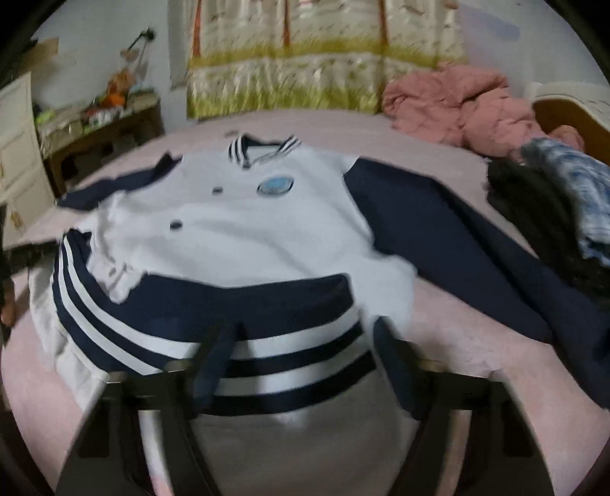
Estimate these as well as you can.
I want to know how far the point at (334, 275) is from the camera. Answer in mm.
It's 184 mm away.
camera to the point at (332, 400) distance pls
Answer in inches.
It's 4.9 in away.
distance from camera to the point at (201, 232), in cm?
That's 26.7 cm.
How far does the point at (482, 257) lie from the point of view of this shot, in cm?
I'd say 21.0 cm.
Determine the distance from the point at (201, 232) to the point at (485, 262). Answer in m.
approx 0.337 m
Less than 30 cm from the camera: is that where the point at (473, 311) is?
yes
